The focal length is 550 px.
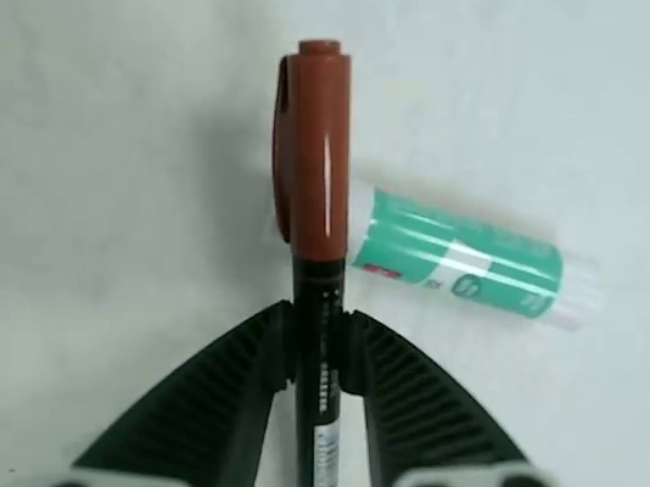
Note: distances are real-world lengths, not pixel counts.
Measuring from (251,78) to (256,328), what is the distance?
0.238 ft

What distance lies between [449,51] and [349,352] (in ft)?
0.31

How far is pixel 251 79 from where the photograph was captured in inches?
6.07

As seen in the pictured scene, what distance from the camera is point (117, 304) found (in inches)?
6.34

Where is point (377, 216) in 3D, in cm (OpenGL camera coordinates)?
(1.5, 0.8, -15.2)

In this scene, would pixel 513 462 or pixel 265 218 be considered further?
pixel 265 218

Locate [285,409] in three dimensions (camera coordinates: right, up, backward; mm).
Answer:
(-12, -52, -174)

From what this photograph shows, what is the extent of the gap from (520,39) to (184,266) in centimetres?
12.0

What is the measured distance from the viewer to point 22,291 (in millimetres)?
156

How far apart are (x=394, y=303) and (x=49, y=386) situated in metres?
0.10

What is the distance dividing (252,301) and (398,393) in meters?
0.07

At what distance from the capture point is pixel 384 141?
16.1 cm

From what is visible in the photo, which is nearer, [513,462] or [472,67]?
[513,462]

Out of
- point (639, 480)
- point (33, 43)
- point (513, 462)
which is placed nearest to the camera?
point (513, 462)

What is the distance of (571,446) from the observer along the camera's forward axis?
7.40 inches

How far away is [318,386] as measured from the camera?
13.2 centimetres

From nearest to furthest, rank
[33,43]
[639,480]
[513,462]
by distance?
[513,462], [33,43], [639,480]

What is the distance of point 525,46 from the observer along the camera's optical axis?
162mm

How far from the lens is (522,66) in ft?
0.54

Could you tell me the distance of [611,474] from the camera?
19.3cm

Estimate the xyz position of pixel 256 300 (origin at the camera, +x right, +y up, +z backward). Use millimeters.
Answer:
(-21, -17, -167)

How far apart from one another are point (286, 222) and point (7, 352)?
0.307 feet
